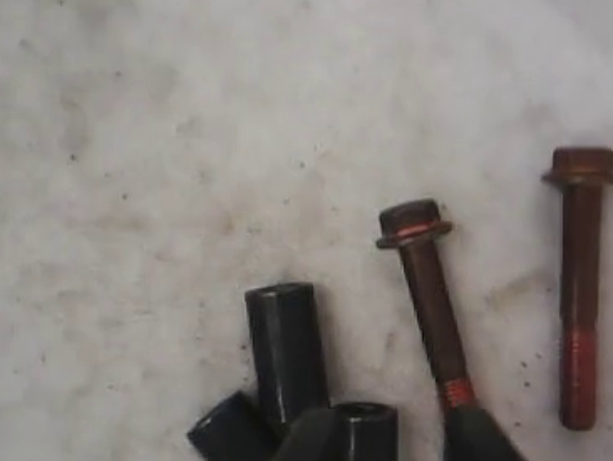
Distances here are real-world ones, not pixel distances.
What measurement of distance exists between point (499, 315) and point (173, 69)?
109 millimetres

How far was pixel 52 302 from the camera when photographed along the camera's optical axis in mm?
229

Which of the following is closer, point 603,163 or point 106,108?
point 603,163

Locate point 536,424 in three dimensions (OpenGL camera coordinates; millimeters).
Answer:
(61, -52, -214)

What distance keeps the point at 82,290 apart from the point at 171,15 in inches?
3.02

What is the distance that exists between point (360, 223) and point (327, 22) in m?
0.054

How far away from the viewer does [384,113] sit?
0.715 feet

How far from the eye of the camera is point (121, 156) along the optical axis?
8.92 inches

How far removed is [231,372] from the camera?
22.3cm

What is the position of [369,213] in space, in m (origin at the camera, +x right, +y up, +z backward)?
(0.017, 0.004, -0.219)

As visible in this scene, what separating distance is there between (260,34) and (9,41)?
0.066m

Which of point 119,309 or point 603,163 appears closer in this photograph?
point 603,163

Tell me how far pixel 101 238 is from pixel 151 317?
2.5 centimetres

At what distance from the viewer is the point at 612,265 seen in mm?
211

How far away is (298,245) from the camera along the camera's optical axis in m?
0.221

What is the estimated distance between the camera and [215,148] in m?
0.223

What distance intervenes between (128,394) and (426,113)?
109 mm

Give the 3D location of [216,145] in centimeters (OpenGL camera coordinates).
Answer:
(-2.4, 2.3, -22.3)

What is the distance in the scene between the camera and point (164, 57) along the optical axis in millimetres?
225

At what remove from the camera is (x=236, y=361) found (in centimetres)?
22.3
